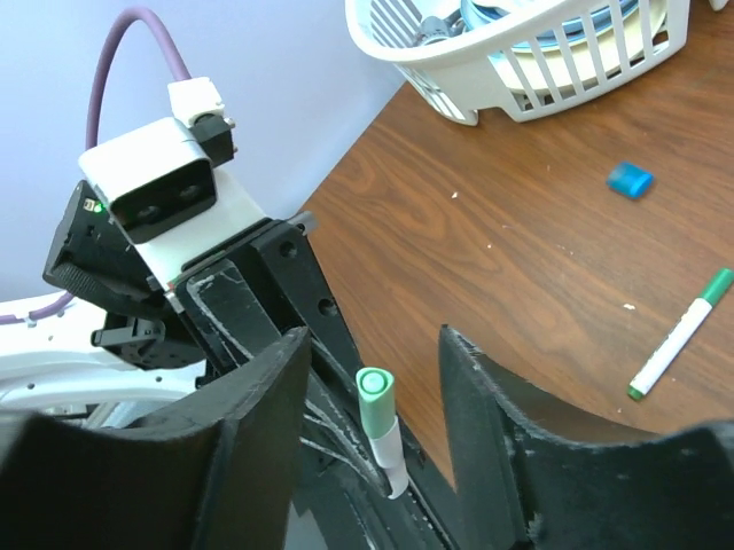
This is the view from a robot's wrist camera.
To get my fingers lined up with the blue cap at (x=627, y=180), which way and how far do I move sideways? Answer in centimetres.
right: 23.0 centimetres
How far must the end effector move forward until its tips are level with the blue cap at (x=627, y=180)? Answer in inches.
approx. 9.8 inches
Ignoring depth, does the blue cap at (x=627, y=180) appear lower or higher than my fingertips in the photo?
higher
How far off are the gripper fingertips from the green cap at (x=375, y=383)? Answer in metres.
approx. 0.015 metres
